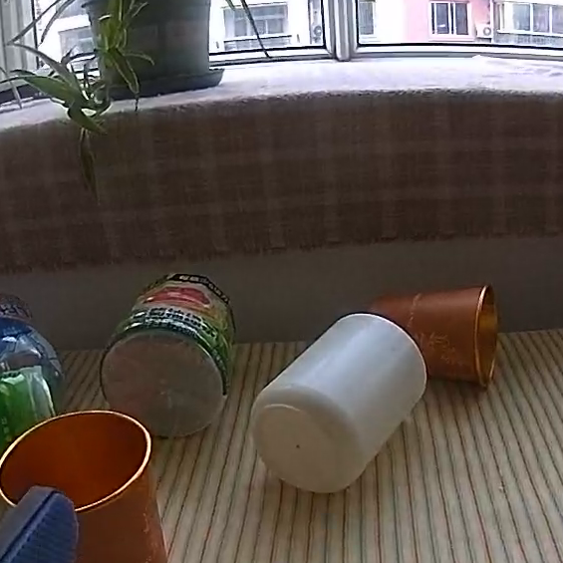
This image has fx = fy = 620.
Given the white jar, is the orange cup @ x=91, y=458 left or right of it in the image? Left
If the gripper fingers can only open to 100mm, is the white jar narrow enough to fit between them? Yes
